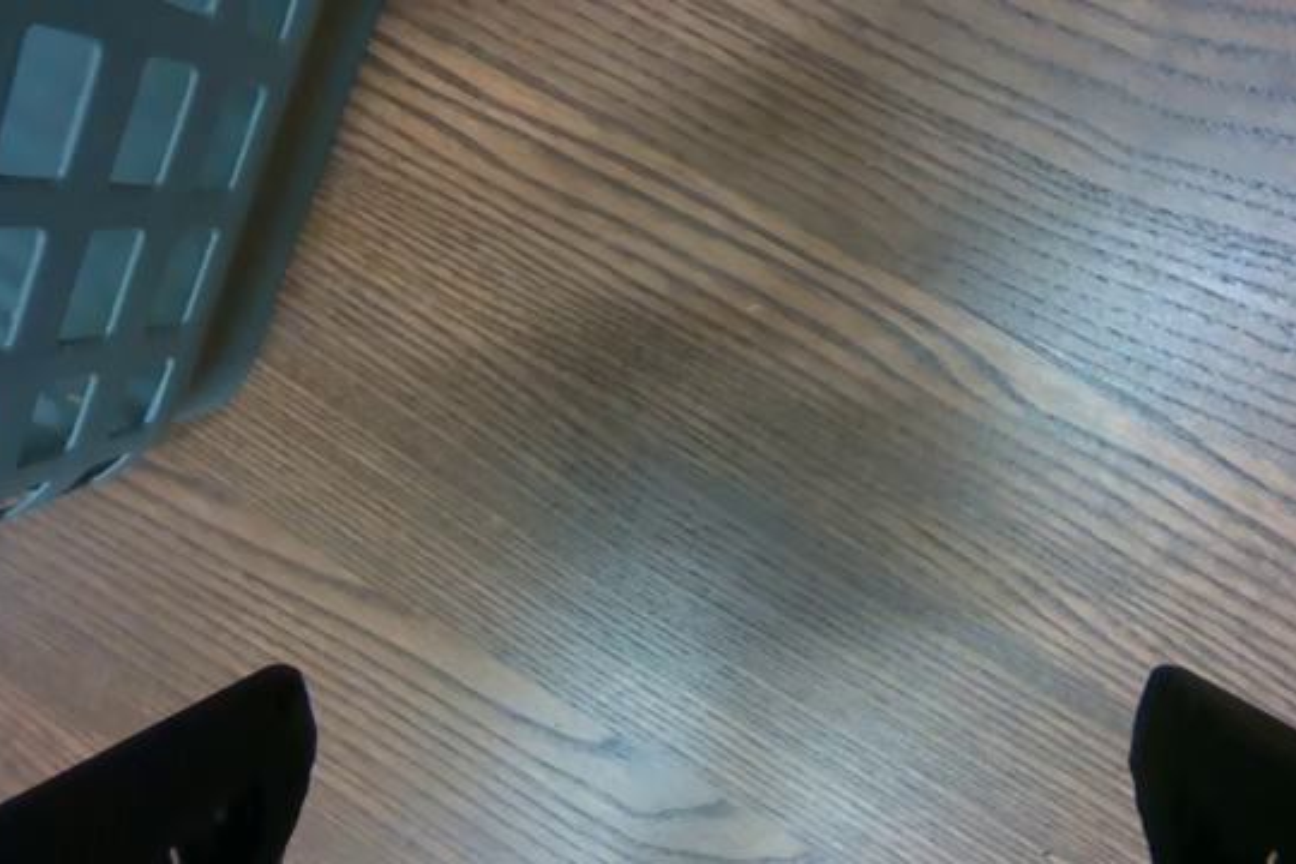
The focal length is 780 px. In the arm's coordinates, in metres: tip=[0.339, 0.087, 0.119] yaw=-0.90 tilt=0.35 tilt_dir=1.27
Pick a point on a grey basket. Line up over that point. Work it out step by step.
Grey basket: at (97, 80)
Going straight down, the gripper lands at: (800, 479)
Error right in the image ≈ -0.125 m
Error up in the image ≈ 0.089 m
Image right, in the arm's axes = (cos(yaw), sin(yaw)) = (cos(-0.90), sin(-0.90)) = (0.622, -0.783)
Image up, in the arm's axes = (-sin(yaw), cos(yaw)) = (0.783, 0.622)
Move = error right × image right + error up × image up = -0.125 × (0.622, -0.783) + 0.089 × (0.783, 0.622) = (-0.008, 0.153) m
Goal = tip + move = (0.339, 0.087) + (-0.008, 0.153) = (0.331, 0.240) m
Length of the move = √((-0.008)² + 0.153²) = 0.153 m
Lined up before moving (within 0.02 m)? 0.153 ≥ 0.02, so no
